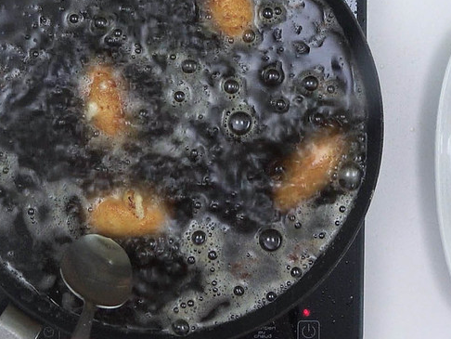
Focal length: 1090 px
Question: What's the span of the fried croquette in pan @ (128, 215) along its longest direction? Round it.
Answer: 0.05 m.

Question: I need the width of the fried croquette in pan @ (128, 215). Round it.
Answer: I'd put it at 0.03 m.

Question: Let me know the depth of the fried croquette in pan @ (128, 215). Round it.
Answer: It's 0.69 m away.

